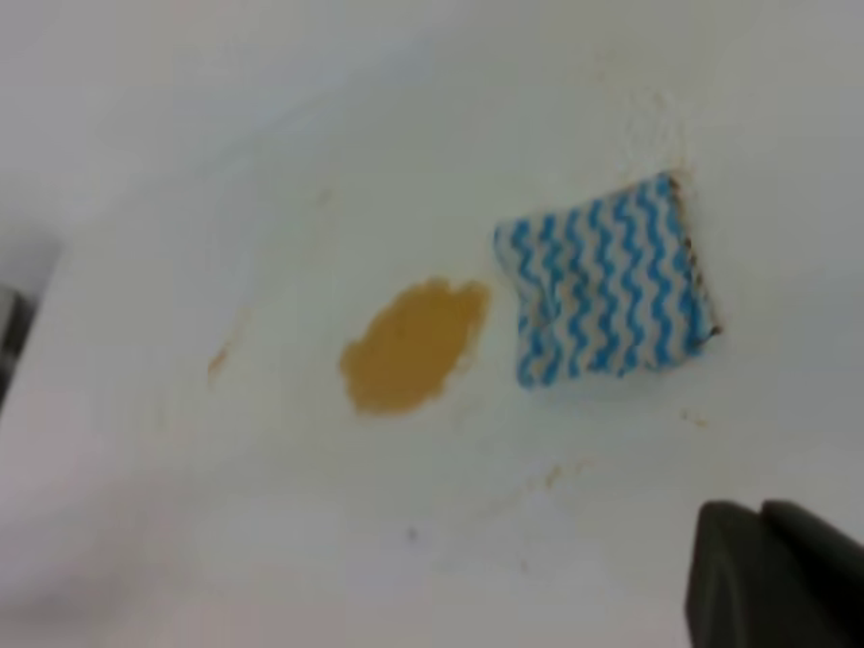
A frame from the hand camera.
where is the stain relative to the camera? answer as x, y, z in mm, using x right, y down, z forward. (-3, -1, 454)
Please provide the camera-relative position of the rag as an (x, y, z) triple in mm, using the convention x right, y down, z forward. (89, -28, 380)
